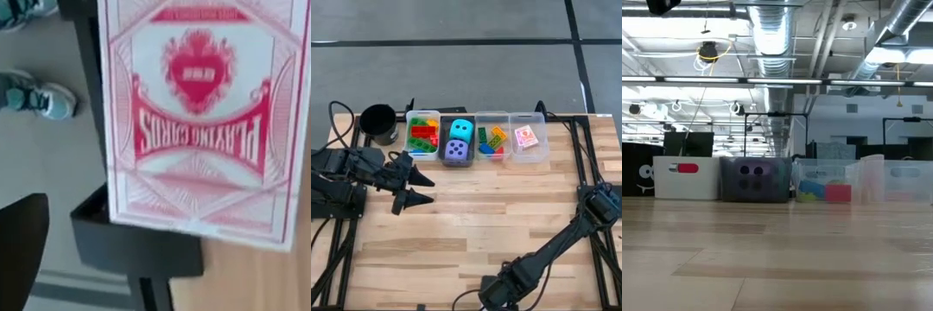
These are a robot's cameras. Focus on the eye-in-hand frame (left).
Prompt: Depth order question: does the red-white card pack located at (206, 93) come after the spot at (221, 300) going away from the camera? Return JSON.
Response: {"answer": false}

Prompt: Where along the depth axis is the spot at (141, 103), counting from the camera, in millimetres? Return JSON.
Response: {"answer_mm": 124}

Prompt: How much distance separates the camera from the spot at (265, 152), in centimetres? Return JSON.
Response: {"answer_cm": 11.5}

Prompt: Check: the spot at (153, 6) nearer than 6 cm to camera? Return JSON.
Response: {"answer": false}

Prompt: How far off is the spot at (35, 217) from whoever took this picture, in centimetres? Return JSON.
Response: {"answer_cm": 9.8}

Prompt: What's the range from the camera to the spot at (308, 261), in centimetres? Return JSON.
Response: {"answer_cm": 14.4}

